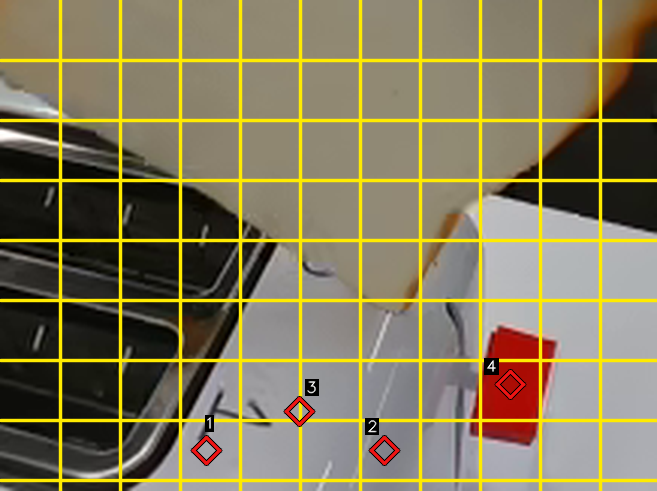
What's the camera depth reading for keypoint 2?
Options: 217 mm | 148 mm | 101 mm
217 mm
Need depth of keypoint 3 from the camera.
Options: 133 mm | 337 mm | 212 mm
212 mm
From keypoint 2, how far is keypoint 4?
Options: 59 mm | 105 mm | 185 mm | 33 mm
59 mm
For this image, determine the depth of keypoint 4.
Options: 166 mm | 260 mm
260 mm
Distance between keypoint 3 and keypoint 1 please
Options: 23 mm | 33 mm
23 mm
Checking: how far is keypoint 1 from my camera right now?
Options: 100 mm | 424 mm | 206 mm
206 mm
